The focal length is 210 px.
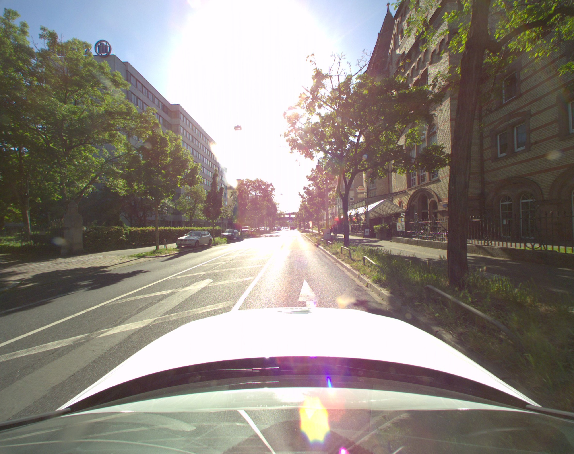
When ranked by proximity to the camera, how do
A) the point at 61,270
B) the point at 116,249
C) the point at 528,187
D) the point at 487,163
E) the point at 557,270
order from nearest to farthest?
the point at 557,270 < the point at 61,270 < the point at 528,187 < the point at 487,163 < the point at 116,249

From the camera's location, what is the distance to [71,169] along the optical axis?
566 inches

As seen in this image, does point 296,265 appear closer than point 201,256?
Yes

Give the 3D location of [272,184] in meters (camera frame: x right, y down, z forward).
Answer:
(-4.67, -10.31, 54.29)

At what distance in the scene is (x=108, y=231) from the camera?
603 inches

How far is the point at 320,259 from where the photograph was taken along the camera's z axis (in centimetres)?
1048

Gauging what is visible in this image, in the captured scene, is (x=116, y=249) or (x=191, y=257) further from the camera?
(x=116, y=249)

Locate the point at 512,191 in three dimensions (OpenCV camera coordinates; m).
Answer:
(13.16, -2.00, 12.73)

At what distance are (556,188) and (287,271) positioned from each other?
13.9 metres

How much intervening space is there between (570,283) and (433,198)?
1415 cm

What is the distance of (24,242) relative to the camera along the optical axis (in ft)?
43.7

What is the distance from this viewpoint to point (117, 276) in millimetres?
7599

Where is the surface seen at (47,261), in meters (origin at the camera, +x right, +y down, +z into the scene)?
(-12.00, 1.76, 10.58)

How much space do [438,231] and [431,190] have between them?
5180 mm

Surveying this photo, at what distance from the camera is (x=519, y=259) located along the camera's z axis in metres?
6.56

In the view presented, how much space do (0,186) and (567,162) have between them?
30.3m

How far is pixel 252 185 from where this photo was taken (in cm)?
5375

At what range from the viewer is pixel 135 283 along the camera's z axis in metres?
6.15

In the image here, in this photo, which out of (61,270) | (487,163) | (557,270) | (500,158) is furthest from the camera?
(487,163)

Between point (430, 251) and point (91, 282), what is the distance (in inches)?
504

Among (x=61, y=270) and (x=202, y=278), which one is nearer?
(x=202, y=278)

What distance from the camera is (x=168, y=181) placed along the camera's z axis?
15.2 metres

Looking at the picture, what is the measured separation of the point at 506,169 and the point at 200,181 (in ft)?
66.1
